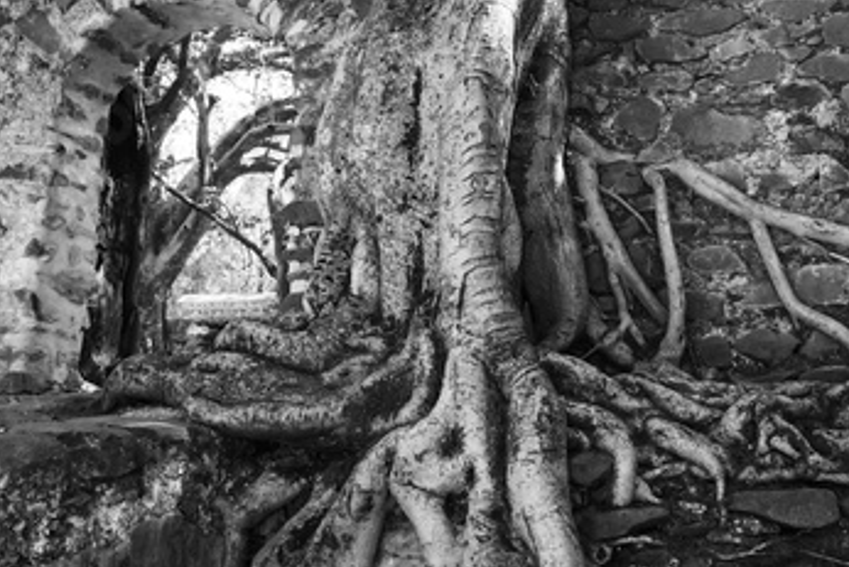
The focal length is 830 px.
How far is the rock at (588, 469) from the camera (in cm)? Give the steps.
Endpoints: (569, 469), (612, 469)
Actual size: about 11.7 cm
Apparent size = 612 - 569 = 43 px
Distance from the camera = focal length * actual size / apparent size = 830 * 11.7 / 43 = 225.8 cm
